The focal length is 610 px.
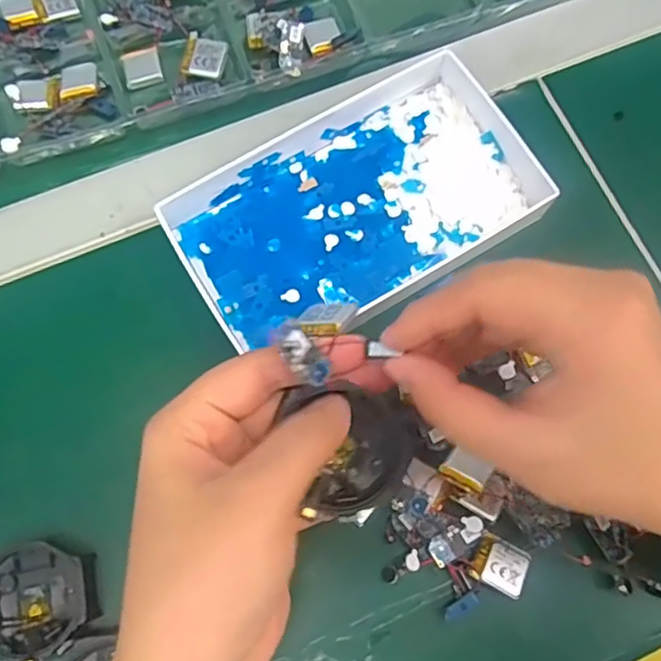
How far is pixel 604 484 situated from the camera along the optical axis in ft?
0.636

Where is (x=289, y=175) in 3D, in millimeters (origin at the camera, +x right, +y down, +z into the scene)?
(-22, -82, 325)

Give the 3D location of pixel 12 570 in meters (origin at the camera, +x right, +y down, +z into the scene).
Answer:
(-0.143, 0.108, 0.265)

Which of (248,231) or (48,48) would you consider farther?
(48,48)

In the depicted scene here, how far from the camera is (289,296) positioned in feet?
0.993

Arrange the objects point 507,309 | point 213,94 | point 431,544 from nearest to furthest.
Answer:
point 507,309 < point 431,544 < point 213,94

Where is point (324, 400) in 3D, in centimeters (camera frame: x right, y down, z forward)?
(-0.2, 2.5, 21.4)

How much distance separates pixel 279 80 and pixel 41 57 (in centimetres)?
13.5

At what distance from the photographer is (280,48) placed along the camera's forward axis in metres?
0.346

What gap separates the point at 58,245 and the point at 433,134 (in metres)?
0.206

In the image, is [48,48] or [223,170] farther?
[48,48]

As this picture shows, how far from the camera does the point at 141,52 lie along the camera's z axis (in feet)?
1.152

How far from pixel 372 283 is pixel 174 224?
0.106m

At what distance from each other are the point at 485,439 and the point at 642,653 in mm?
150

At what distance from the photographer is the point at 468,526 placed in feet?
0.872

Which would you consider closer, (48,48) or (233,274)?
(233,274)

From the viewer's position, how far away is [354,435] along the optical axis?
226 millimetres

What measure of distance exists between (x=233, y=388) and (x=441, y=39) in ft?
0.842

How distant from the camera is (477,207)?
1.036 ft

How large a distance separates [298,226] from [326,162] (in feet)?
0.133

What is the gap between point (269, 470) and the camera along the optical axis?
19.3 cm

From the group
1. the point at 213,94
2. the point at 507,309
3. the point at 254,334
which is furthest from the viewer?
the point at 213,94

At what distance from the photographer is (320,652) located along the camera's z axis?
26.0 centimetres
